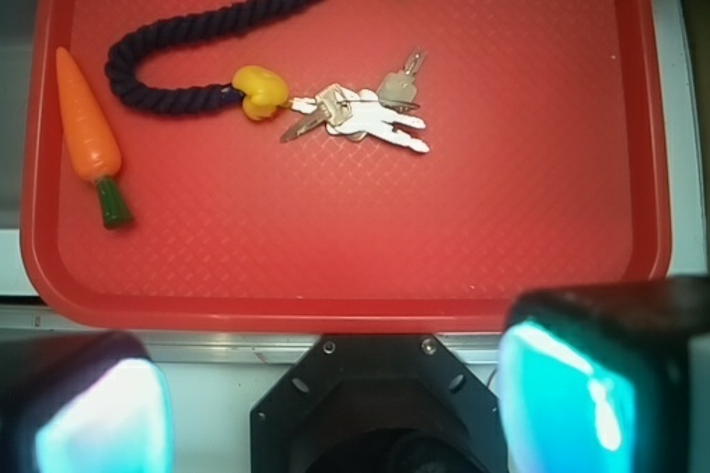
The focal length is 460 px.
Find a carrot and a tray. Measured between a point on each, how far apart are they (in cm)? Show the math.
Carrot: at (89, 129), depth ~ 28.5 cm
Tray: at (541, 232), depth ~ 29.8 cm
Offset in the image plane ~ 29.7 cm
Depth offset = 29.8 - 28.5 = 1.3 cm
Total distance = sqrt(offset in the image plane**2 + depth offset**2) = sqrt(29.7**2 + 1.3**2) = 29.7 cm
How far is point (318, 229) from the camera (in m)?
0.296
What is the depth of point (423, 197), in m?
0.299
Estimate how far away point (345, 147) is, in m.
0.302
